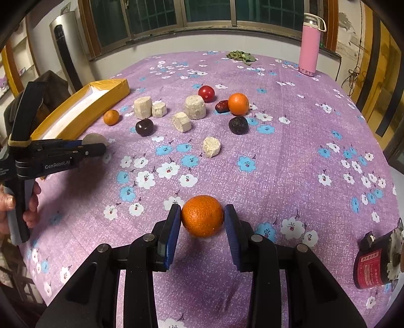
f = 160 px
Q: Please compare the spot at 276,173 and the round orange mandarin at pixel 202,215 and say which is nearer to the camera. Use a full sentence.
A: Of the round orange mandarin at pixel 202,215 and the spot at 276,173, the one nearer the lens is the round orange mandarin at pixel 202,215.
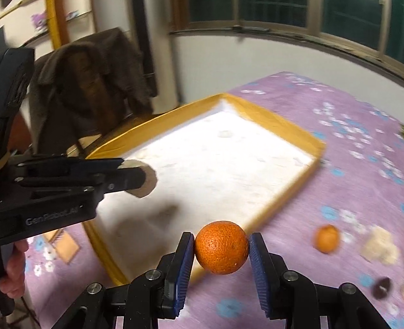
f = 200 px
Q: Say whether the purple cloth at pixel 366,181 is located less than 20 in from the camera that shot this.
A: yes
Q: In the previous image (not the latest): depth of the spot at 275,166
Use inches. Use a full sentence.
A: The distance between the lens and the spot at 275,166 is 6.5 in.
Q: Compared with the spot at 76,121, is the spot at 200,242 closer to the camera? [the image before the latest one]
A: yes
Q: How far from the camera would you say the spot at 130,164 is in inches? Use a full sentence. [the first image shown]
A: The distance between the camera and the spot at 130,164 comes out to 7.3 in.
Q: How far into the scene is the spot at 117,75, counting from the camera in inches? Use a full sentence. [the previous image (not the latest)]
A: The estimated depth of the spot at 117,75 from the camera is 19.0 in.
